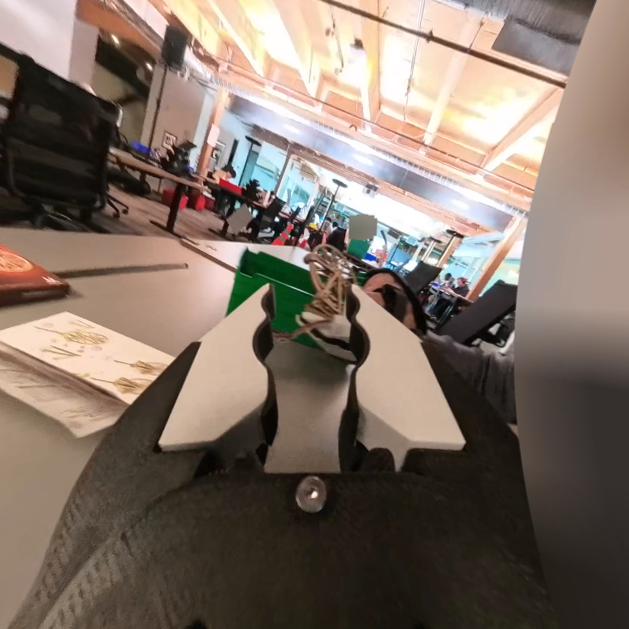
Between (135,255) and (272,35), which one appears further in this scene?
(272,35)

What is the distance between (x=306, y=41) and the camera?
13.872 ft

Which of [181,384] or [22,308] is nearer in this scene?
[181,384]

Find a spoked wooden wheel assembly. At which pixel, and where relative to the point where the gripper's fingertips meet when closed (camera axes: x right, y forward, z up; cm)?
(329, 282), offset (1.2, 6.7, 1.1)

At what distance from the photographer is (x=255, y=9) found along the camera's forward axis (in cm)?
412.9

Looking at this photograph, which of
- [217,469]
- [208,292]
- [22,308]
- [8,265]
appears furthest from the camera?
[208,292]

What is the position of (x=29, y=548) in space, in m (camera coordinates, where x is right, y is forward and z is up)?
(-0.154, 0.143, -0.127)

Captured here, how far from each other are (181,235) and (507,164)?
5790 mm

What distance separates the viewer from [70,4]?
4.776 metres

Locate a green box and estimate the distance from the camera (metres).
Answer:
(290, 305), 0.467 metres

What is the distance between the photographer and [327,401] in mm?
379

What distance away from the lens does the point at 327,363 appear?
19.11 inches

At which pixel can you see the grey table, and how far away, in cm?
[142,299], 41.2 cm

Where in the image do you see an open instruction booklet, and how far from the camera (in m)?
(68,360), 0.255 m

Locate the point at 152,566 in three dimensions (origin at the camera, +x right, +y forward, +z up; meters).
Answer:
(-0.025, 0.041, -0.040)

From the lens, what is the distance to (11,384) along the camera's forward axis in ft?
0.547

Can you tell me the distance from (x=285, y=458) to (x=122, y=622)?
0.818 ft

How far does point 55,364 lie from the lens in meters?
0.246

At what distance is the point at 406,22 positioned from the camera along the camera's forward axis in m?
3.221

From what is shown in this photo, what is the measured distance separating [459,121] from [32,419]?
618.9 centimetres

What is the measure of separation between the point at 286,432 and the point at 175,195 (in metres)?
3.723

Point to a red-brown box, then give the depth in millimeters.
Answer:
(24, 276), 310 millimeters
